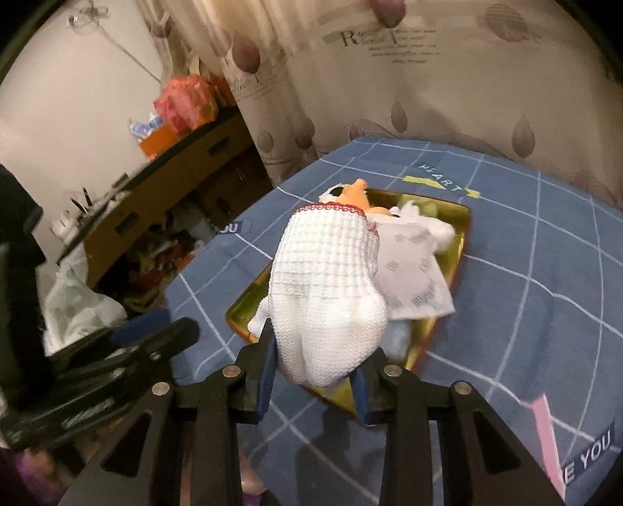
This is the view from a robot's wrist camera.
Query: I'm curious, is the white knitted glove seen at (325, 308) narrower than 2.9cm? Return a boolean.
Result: False
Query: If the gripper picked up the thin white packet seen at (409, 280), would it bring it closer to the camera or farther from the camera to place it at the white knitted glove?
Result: closer
